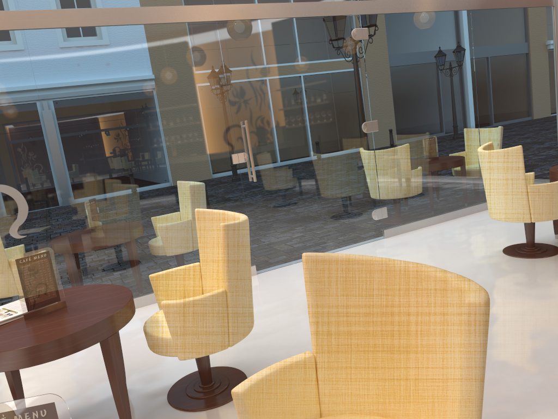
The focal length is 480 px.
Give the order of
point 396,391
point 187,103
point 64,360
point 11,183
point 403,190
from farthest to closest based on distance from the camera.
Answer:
1. point 403,190
2. point 187,103
3. point 11,183
4. point 64,360
5. point 396,391

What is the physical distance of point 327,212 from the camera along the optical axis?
5.27 meters

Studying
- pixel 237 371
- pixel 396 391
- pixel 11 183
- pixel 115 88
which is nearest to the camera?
pixel 396 391

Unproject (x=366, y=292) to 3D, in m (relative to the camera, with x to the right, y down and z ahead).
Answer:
(0.29, 0.28, 1.60)

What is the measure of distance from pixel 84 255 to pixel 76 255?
7cm

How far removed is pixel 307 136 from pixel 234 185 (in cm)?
96

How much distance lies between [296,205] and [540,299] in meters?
2.46

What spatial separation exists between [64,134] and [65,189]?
0.46 m

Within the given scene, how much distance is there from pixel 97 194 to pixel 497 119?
196 inches

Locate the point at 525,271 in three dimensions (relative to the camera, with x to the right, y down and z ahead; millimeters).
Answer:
(2027, 509, 3981)

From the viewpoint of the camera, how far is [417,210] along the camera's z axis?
5806 millimetres

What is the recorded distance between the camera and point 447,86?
5.84 metres

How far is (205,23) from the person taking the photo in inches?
177

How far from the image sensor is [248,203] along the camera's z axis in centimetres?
485

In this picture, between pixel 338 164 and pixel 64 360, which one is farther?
pixel 338 164

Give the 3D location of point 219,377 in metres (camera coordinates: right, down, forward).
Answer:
(-0.36, 1.02, 2.94)

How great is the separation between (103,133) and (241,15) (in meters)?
1.73

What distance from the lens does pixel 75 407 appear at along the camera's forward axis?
287cm

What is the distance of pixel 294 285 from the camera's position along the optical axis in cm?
447

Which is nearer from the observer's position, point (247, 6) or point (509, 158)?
point (509, 158)

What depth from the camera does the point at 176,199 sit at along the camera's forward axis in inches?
178

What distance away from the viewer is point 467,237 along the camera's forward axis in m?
5.21
